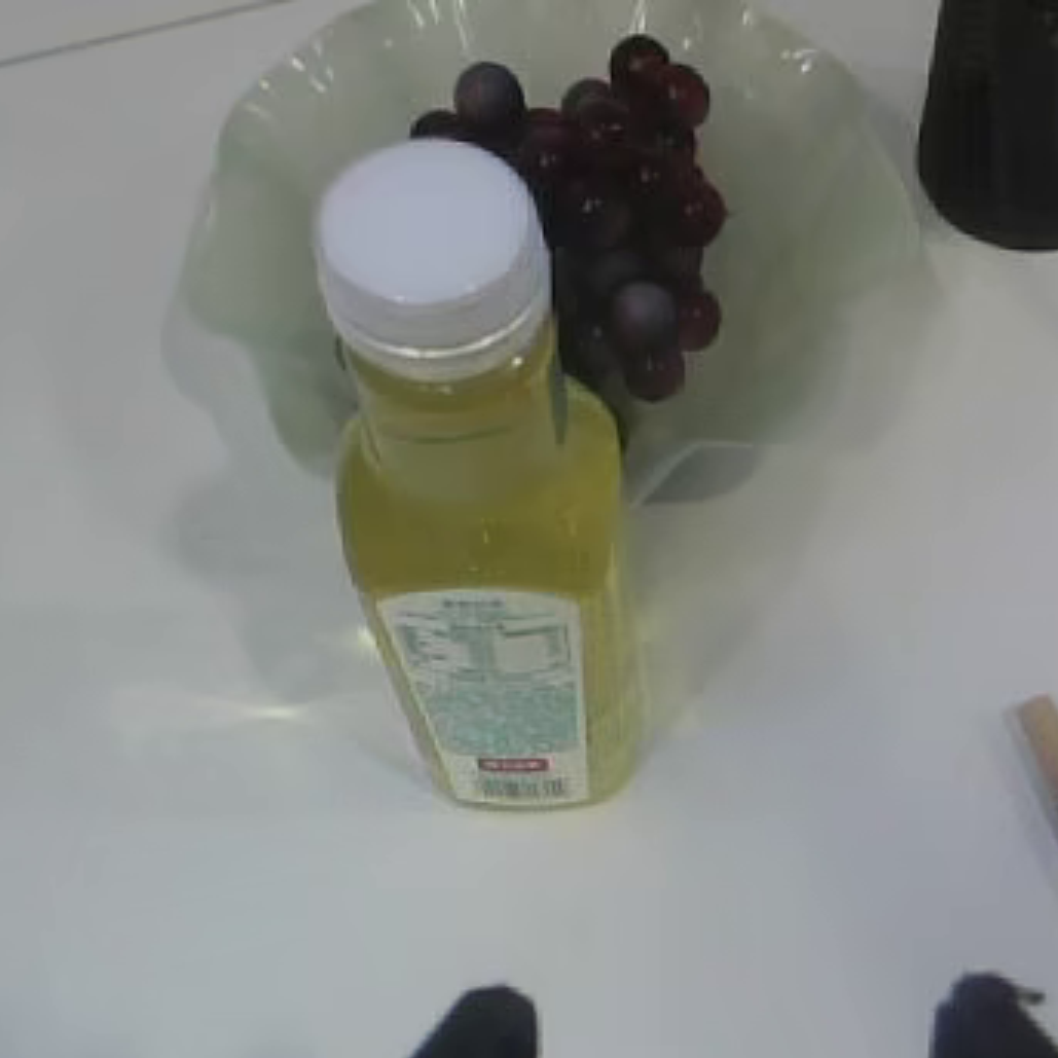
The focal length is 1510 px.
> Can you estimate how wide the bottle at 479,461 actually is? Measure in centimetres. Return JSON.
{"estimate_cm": 6.0}
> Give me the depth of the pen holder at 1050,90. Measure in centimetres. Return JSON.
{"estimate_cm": 47.0}
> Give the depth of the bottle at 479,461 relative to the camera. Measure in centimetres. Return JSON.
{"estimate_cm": 29.9}
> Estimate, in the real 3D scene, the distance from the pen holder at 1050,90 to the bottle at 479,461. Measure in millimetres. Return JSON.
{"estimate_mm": 268}
